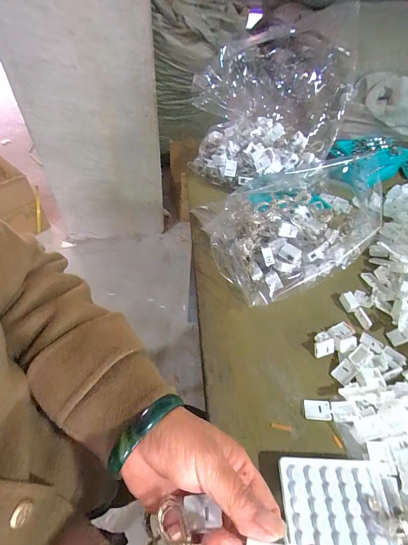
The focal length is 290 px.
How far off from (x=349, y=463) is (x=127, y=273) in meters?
1.140

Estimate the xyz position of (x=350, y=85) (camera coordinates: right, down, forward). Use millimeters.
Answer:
(225, -288, 452)

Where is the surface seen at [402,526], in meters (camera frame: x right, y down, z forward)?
(0.168, 0.214, 0.248)

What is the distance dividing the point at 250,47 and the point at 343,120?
1.390 metres

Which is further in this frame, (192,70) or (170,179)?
(170,179)

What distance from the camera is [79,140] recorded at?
1.009 m

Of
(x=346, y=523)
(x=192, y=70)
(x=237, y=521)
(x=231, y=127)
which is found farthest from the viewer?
(x=192, y=70)

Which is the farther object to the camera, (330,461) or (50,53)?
(50,53)

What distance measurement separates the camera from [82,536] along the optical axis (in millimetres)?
288

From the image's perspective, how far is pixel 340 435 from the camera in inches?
12.44

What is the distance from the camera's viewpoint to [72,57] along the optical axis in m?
0.793

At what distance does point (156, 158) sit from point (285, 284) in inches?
32.83

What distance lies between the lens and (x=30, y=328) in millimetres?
256

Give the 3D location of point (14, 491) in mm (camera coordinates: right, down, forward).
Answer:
(-131, 152, 203)

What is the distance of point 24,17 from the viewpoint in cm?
71.6

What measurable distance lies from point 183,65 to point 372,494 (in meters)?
1.301

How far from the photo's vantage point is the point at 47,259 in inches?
11.79

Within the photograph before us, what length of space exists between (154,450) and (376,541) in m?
0.216

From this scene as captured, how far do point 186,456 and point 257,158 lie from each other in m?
0.445

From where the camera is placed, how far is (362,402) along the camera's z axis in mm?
323

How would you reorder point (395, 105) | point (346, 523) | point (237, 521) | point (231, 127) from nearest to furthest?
point (237, 521) < point (346, 523) < point (231, 127) < point (395, 105)

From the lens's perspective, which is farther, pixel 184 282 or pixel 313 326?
pixel 184 282

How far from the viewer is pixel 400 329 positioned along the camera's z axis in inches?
15.02
